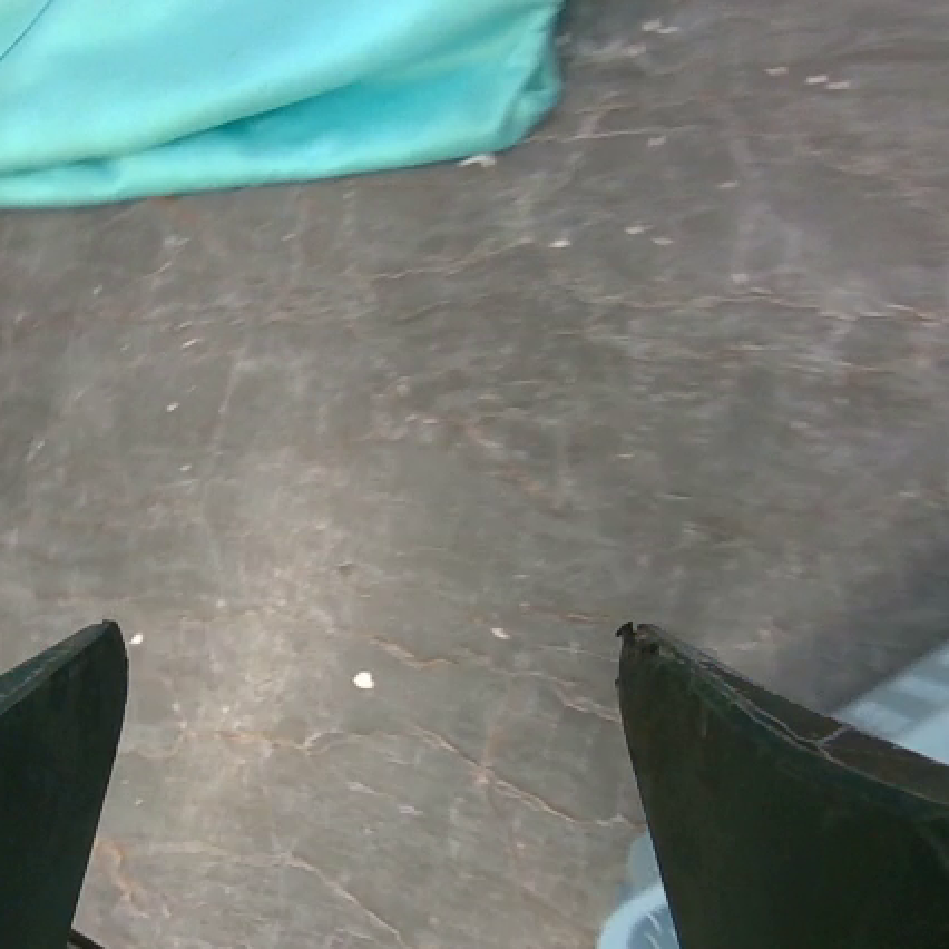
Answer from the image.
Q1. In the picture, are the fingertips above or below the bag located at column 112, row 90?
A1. below

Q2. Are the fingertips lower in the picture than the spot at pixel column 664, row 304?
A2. yes

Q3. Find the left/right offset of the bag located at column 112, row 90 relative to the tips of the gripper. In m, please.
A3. 0.103 m to the left

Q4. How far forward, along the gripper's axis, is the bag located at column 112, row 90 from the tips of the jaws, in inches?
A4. 10.8 in

